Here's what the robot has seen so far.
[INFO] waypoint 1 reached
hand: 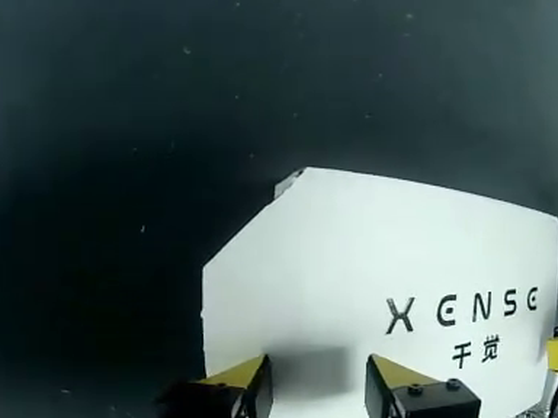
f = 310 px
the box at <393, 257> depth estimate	12.4 cm
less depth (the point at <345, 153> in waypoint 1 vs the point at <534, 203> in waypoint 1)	the point at <345, 153> in waypoint 1
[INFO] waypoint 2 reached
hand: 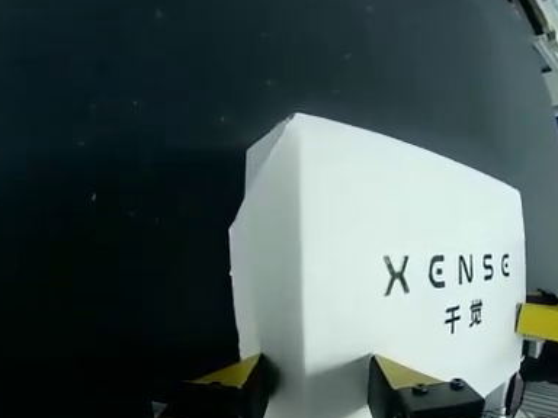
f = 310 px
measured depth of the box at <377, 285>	11.1 cm
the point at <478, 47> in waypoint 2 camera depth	27.8 cm
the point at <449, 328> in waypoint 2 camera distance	13.0 cm
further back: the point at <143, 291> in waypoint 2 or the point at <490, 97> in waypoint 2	the point at <490, 97> in waypoint 2
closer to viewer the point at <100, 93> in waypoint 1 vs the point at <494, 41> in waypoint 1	the point at <100, 93> in waypoint 1
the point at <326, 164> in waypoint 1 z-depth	16.3 cm
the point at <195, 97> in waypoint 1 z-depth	15.1 cm
